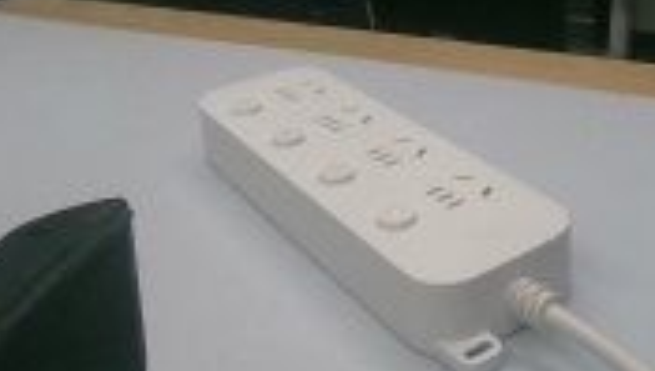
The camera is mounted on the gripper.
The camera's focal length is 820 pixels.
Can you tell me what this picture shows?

A white power strip with a row of round buttons and sockets lies on a pale surface, with a dark object at the lower left.

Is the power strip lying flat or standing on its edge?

Lying flat

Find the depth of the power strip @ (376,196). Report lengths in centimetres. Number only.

31

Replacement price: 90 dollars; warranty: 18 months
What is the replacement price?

90 dollars

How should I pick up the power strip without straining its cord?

Grip its body, not the cord.

